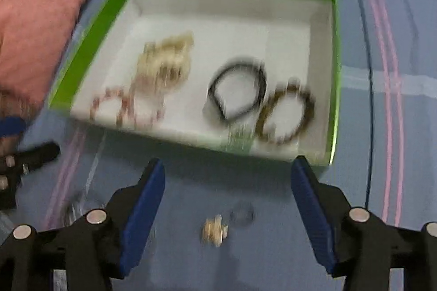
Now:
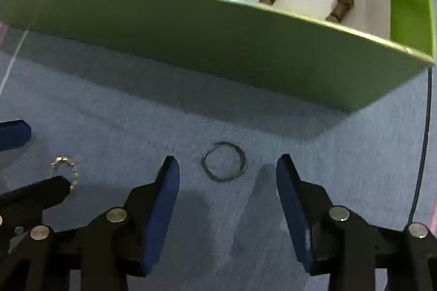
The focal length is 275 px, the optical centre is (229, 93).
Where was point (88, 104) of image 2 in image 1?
hidden
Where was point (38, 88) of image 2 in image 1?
[121, 179]
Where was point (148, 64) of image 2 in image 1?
[194, 164]
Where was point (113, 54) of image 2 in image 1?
[171, 159]
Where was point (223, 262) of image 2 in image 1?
[245, 272]
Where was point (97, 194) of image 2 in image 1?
[169, 240]
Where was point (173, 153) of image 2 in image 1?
[213, 213]
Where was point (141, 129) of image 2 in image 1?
[194, 202]
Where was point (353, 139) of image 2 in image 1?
hidden
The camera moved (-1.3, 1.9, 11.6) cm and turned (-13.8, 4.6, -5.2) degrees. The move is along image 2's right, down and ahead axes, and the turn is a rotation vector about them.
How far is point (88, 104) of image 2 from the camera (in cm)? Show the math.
Same point in image 1: hidden, so can't triangulate
Depth by eye ≈ 14.7 cm
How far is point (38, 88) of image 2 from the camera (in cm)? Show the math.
Same point in image 1: (121, 179)
Lens distortion: too large to triangulate
Depth by eye ≈ 15.1 cm
